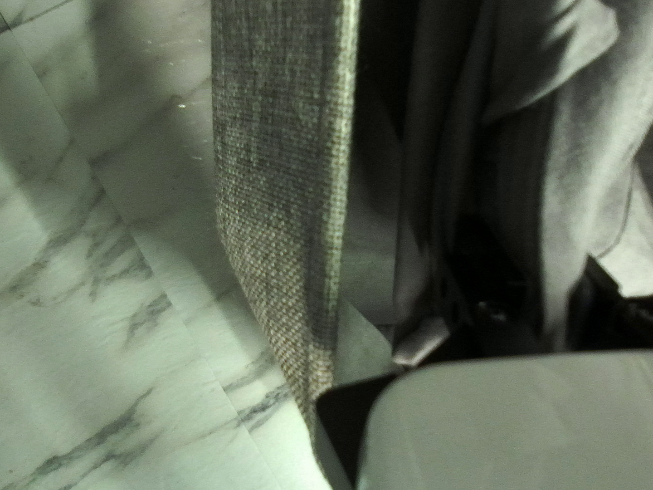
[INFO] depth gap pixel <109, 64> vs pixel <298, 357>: 7.9 cm
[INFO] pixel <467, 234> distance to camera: 14.0 cm
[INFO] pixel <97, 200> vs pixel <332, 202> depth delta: 11.1 cm
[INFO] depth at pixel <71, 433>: 23.6 cm
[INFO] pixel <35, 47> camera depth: 20.4 cm
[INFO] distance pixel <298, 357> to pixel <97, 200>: 14.1 cm
